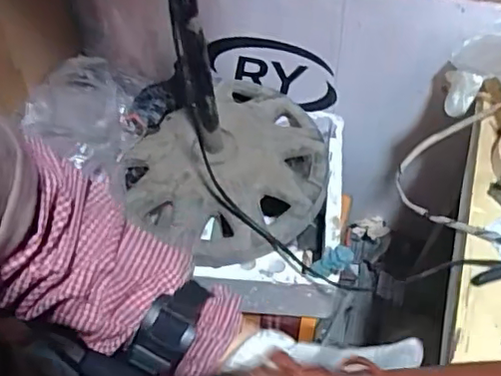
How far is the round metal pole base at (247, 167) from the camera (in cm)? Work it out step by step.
Edges: (123, 170), (328, 170)
Real size ~ 27.0 cm
Size in pixels = 328 - 123 = 205 px
Focal length ~ 580 px
Depth = focal length * real size / size in pixels = 580 * 27.0 / 205 = 76.4 cm
